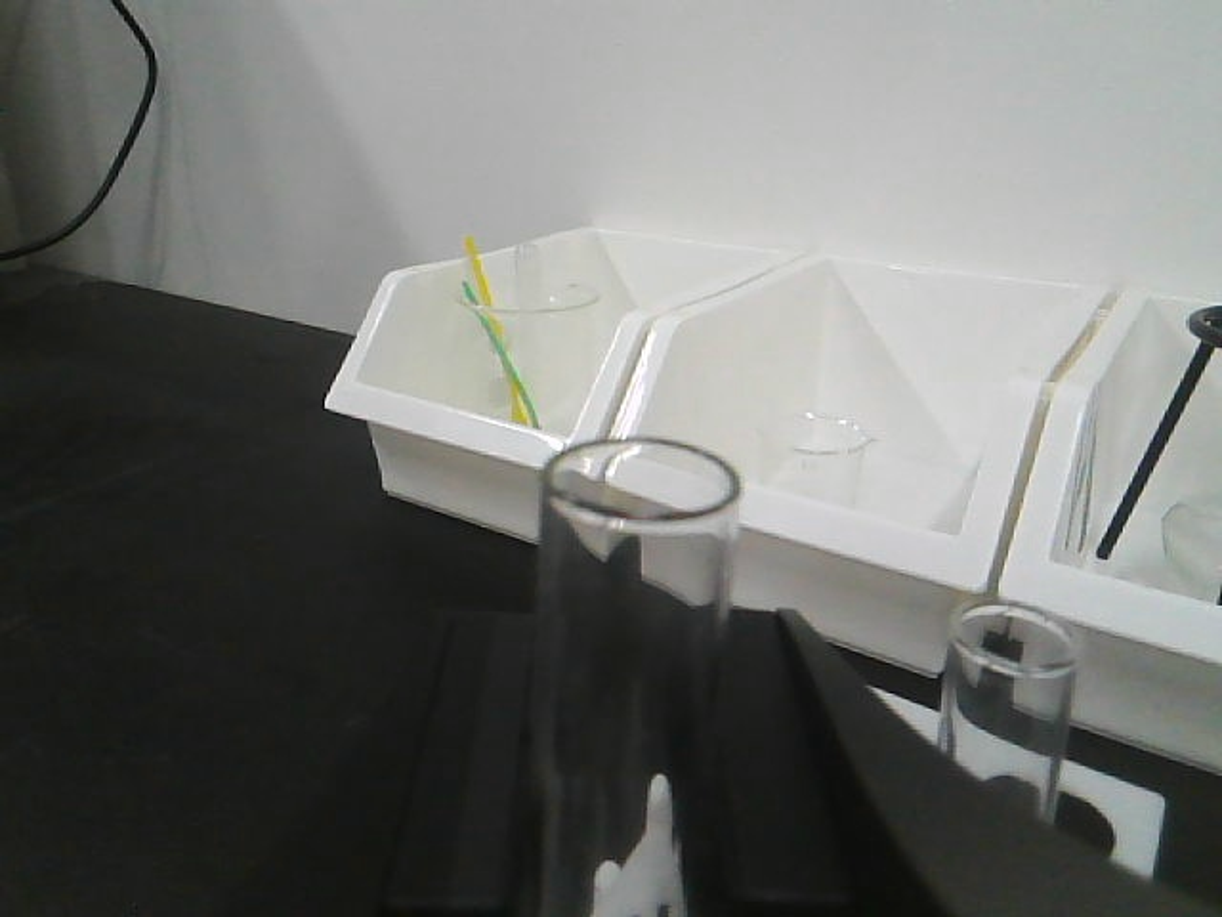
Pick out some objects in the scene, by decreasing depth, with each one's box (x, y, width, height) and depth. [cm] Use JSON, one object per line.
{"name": "clear glass", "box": [456, 243, 153, 191], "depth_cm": 54.2}
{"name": "white storage bin", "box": [613, 256, 491, 416], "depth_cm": 52.1}
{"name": "clear glass", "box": [762, 411, 111, 95], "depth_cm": 49.9}
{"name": "white storage bin", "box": [327, 227, 465, 312], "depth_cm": 48.5}
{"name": "clear glass", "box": [1163, 493, 59, 111], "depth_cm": 36.9}
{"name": "white storage bin", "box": [1001, 290, 221, 480], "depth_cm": 29.7}
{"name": "clear glass", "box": [938, 604, 141, 217], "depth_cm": 19.8}
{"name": "clear glass", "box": [531, 439, 208, 478], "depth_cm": 9.0}

